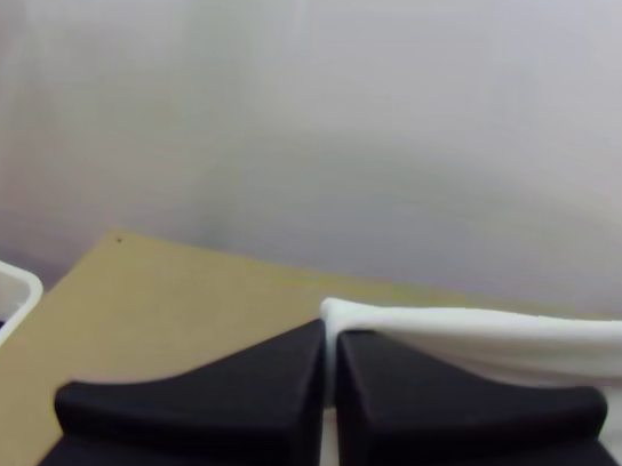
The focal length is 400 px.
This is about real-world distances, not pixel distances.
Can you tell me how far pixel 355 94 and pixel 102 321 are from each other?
412mm

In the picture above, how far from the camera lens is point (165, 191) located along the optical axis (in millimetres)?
565

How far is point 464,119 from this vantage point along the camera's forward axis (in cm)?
50.9

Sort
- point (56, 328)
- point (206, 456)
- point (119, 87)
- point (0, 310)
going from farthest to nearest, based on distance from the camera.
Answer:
point (119, 87), point (0, 310), point (56, 328), point (206, 456)

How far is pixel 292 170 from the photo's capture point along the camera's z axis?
55.5cm

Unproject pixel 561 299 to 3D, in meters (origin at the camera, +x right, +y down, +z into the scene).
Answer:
(0.458, 0.125, 0.611)

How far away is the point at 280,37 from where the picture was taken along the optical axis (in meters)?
0.463

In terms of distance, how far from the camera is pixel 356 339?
0.267 ft

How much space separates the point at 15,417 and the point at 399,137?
21.49 inches

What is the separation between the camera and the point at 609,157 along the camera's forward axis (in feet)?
1.676

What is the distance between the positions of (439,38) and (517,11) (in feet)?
0.419

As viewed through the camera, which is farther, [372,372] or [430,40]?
[430,40]

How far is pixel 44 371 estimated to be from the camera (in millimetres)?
267

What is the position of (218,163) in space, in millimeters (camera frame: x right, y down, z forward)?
(-133, -99, 550)

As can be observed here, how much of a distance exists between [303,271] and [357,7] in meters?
0.350

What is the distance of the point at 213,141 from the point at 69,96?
240mm

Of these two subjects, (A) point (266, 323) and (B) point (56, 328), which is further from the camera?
(A) point (266, 323)

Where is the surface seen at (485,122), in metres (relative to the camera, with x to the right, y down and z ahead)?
(0.248, -0.157, 0.508)

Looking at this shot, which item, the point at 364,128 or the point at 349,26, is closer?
the point at 349,26

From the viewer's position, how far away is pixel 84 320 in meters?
0.337

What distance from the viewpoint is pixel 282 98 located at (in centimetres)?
50.7

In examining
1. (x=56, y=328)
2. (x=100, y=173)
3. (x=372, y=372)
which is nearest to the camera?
(x=372, y=372)

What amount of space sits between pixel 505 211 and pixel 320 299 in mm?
330
